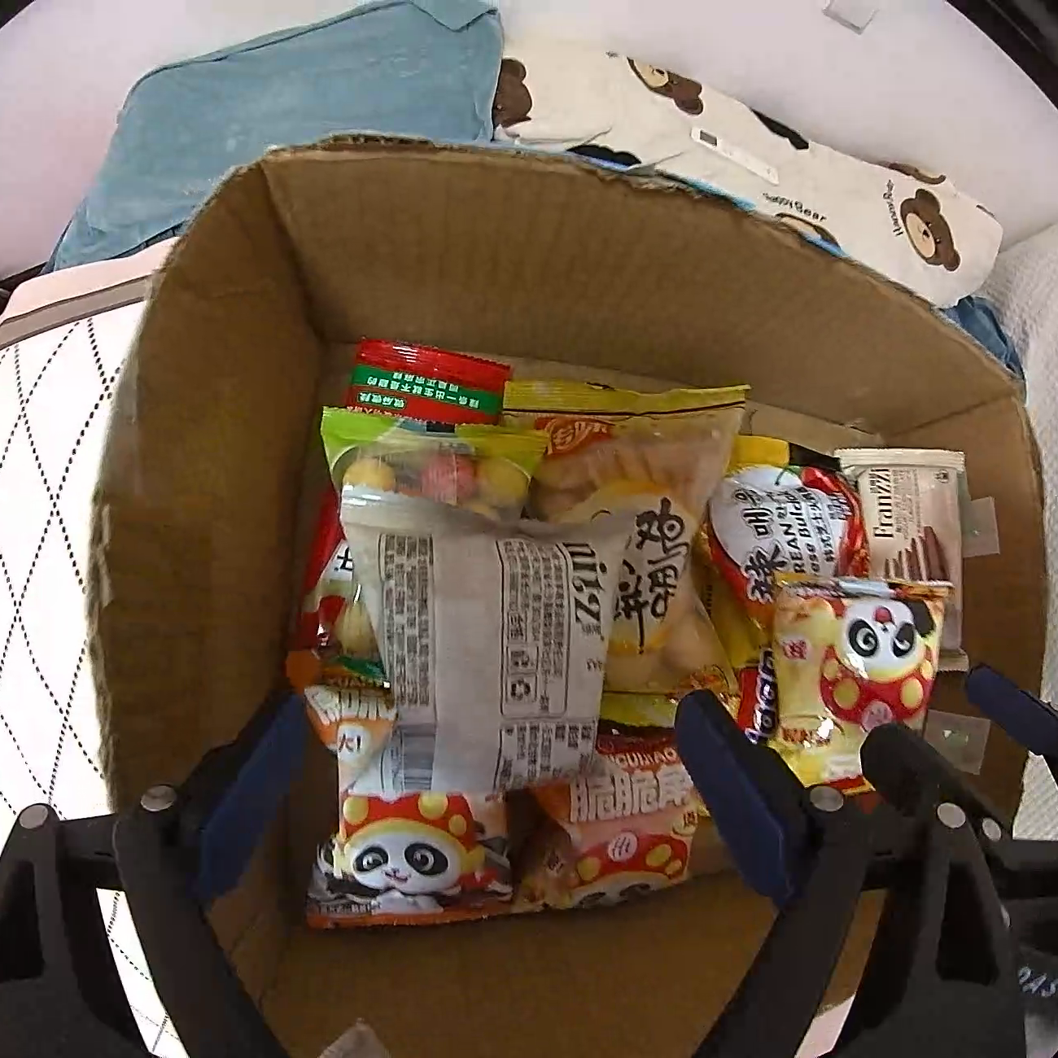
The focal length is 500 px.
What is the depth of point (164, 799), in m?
0.07
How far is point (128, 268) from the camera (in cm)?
18.2
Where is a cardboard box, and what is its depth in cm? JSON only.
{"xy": [577, 266], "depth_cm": 13.2}
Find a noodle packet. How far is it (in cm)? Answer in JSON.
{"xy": [649, 456], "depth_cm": 15.2}
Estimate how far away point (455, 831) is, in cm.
14.6
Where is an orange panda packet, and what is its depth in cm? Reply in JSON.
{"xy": [614, 839], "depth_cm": 14.2}
